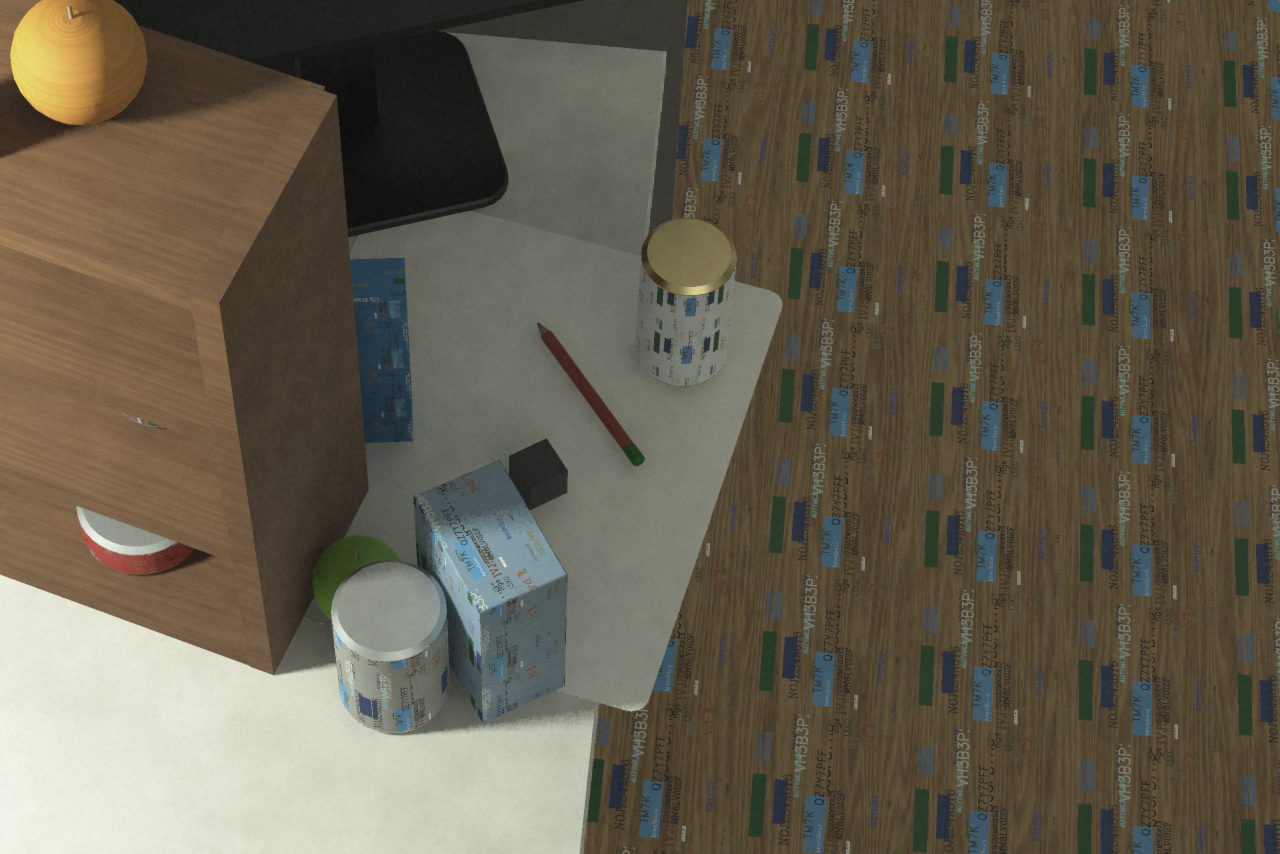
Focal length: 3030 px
**Is the can at (391, 645) or is the spot at pixel (448, 193) the farther one from the camera?**
Of the pair the can at (391, 645) and the spot at pixel (448, 193), the one farther out is the spot at pixel (448, 193).

**Please tell me the depth of the box at (494, 589) as seen from the camera.**
The depth of the box at (494, 589) is 6.2 ft.

**How far is the block at (538, 474) from where the picture was taken?**
The block at (538, 474) sits 6.9 ft from the camera.

